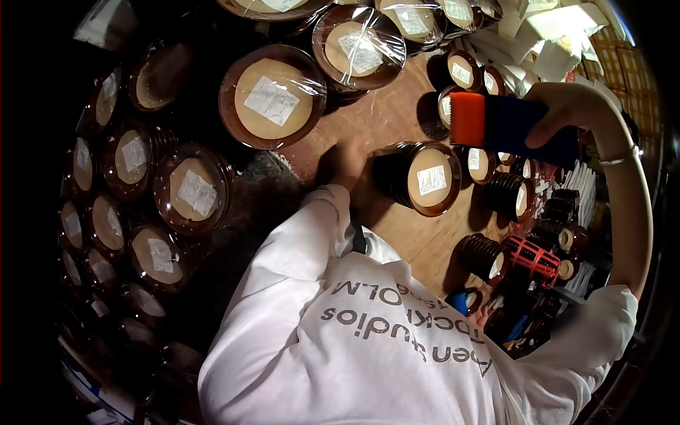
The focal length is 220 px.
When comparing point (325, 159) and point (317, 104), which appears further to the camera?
point (325, 159)

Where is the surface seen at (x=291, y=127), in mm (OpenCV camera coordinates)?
(-86, -126, 288)

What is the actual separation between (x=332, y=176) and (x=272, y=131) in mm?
212

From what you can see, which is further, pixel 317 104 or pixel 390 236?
pixel 390 236

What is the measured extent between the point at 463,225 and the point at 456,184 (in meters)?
0.39

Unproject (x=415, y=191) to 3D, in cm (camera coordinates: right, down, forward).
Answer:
(12.9, -4.6, 42.0)

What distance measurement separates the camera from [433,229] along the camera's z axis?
68.6 cm

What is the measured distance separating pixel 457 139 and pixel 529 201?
2.060 ft

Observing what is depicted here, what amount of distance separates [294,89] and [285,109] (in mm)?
33

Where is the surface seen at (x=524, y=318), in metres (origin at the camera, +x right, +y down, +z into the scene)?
(1.015, 0.606, 0.856)

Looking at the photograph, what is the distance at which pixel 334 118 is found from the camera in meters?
0.50

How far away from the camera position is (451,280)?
78.6cm

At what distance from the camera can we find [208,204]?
29.5 centimetres

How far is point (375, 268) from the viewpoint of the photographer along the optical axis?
27.0 cm

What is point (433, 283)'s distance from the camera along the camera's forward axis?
0.78 m

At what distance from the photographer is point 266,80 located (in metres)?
0.24

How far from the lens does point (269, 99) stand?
0.863ft

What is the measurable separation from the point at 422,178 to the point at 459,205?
0.37 m

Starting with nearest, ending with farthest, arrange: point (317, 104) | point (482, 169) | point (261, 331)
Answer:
1. point (261, 331)
2. point (317, 104)
3. point (482, 169)

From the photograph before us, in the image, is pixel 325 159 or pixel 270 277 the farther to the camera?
pixel 325 159

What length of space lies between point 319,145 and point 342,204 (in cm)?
20.2

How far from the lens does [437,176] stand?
433 mm

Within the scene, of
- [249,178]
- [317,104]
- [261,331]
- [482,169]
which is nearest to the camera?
[261,331]
